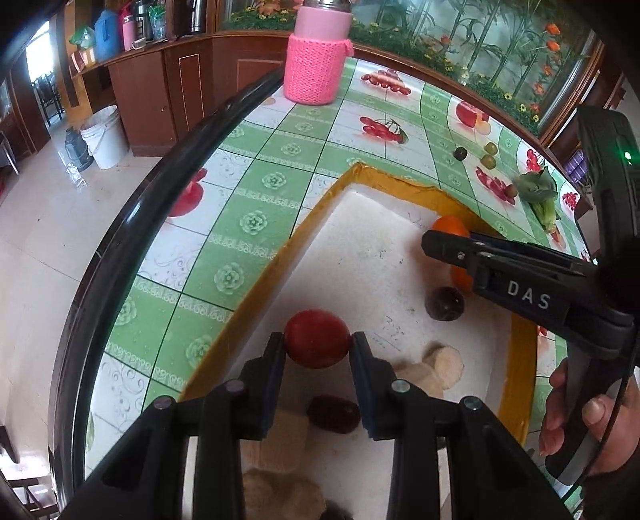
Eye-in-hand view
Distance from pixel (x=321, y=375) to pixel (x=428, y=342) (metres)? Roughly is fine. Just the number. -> 0.08
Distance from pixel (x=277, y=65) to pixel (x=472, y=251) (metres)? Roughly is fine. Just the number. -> 1.19
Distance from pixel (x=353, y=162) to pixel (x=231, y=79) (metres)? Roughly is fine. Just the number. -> 1.16
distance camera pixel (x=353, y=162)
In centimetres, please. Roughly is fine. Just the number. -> 23
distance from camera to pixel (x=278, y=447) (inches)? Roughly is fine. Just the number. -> 4
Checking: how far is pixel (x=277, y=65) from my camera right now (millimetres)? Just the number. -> 798
